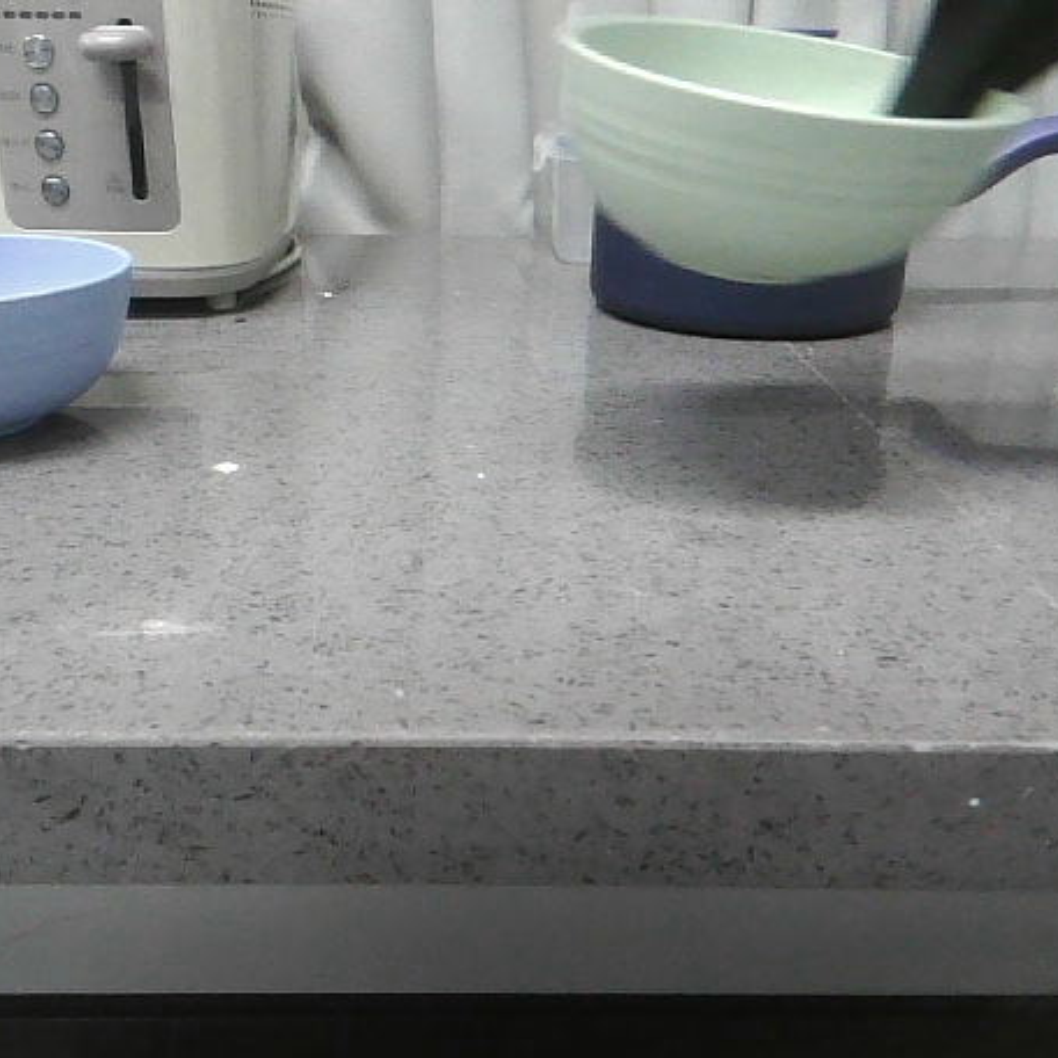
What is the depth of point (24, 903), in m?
0.284
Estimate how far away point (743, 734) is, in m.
0.244
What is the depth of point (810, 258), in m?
0.316
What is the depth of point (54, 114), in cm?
53.8
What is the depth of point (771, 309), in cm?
53.5
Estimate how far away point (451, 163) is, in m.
0.805
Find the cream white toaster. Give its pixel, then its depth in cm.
(161, 135), 54.4 cm
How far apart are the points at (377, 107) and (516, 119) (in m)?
0.105
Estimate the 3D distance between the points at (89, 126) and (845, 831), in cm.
47.0
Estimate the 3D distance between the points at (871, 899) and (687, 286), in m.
0.334
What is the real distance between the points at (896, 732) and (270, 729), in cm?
13.4
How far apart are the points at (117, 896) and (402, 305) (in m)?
0.671
